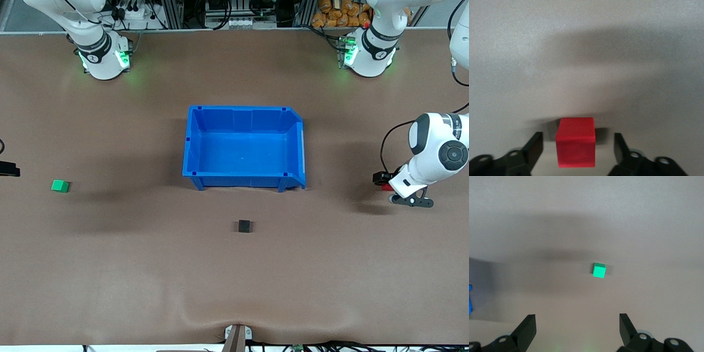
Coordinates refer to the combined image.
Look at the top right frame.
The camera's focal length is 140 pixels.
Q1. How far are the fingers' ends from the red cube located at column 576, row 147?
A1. 36 mm

